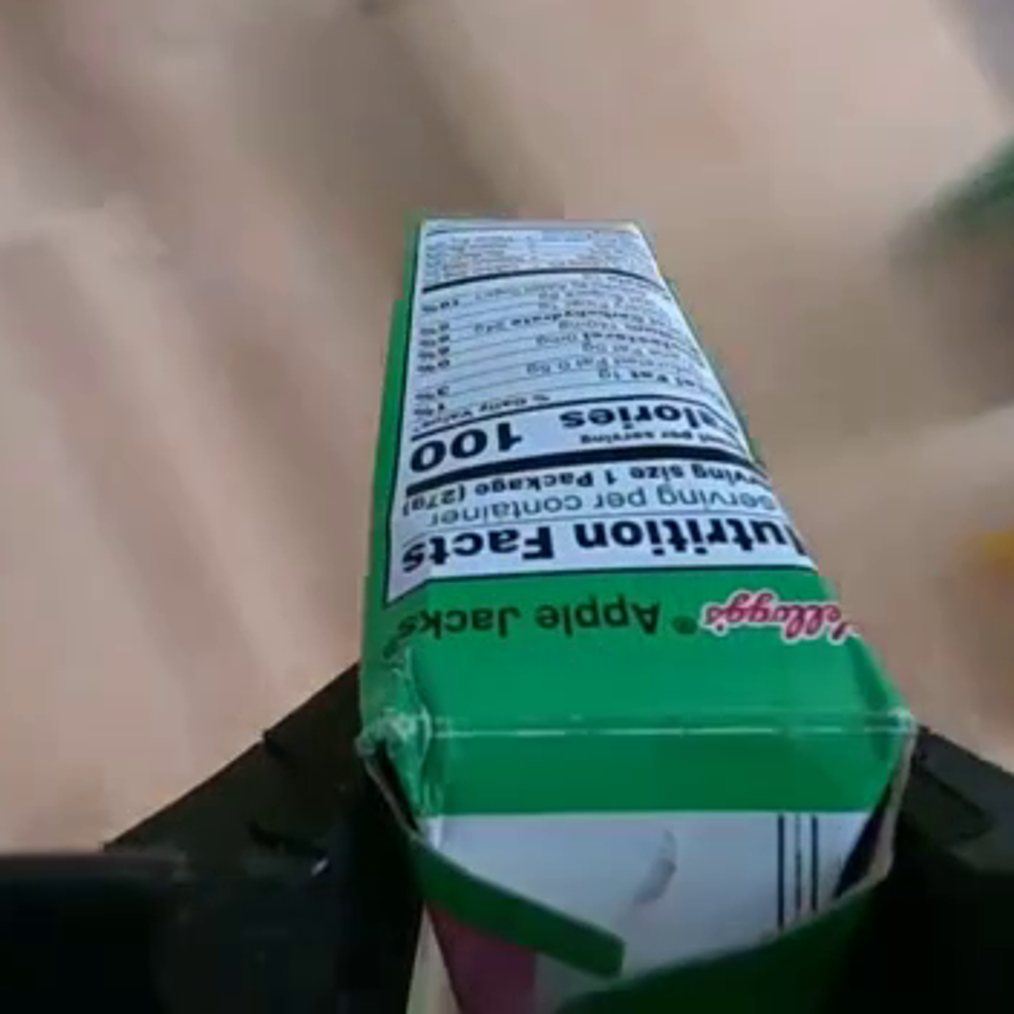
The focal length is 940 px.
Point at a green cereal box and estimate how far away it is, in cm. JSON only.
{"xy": [640, 727], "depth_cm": 6.1}
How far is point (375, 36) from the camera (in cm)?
39.3
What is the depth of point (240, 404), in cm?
36.7
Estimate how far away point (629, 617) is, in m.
0.068
